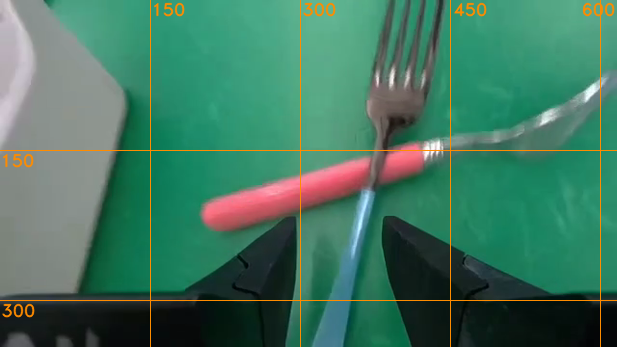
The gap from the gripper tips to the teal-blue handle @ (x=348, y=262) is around 26 millimetres.
